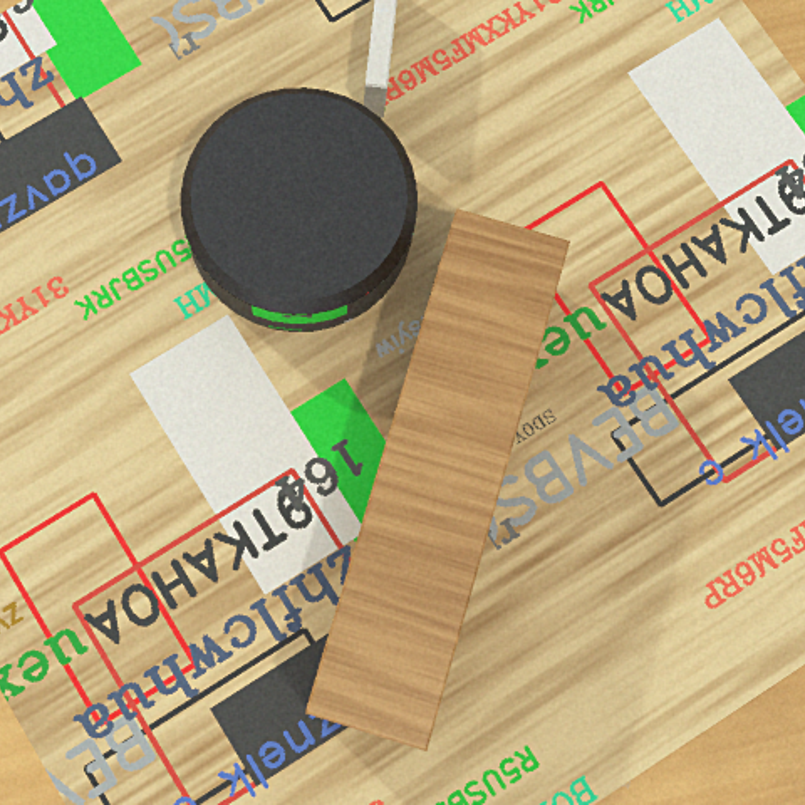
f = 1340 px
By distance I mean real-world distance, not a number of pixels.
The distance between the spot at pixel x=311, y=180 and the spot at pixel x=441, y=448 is 109 millimetres.
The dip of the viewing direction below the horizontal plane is 79°.
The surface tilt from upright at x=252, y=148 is 90°.
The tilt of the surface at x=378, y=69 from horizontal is 0°.
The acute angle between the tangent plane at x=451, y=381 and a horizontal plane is 0°.
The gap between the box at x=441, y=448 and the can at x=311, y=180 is 12 millimetres.
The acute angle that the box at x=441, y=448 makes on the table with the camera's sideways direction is 74°.
